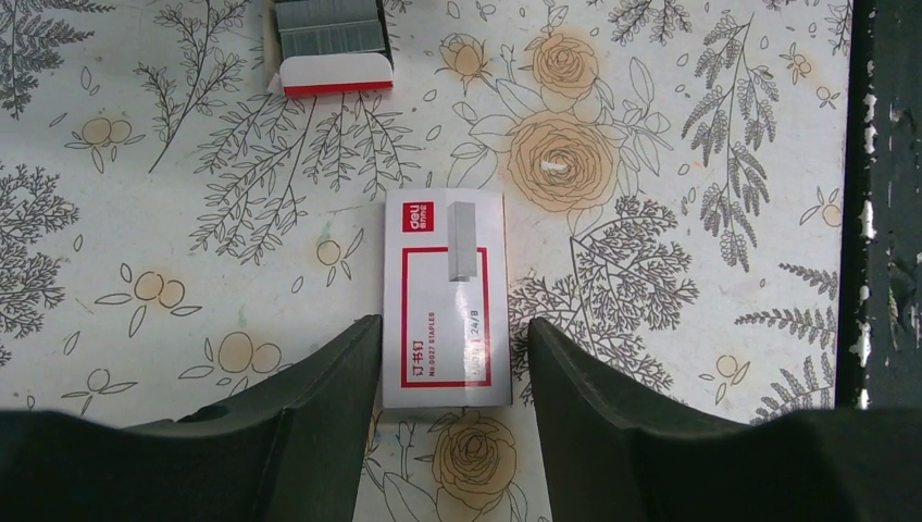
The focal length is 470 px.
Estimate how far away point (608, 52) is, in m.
0.183
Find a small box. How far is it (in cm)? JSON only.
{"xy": [446, 318], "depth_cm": 14.2}
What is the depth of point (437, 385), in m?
0.138
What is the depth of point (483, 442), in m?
0.146
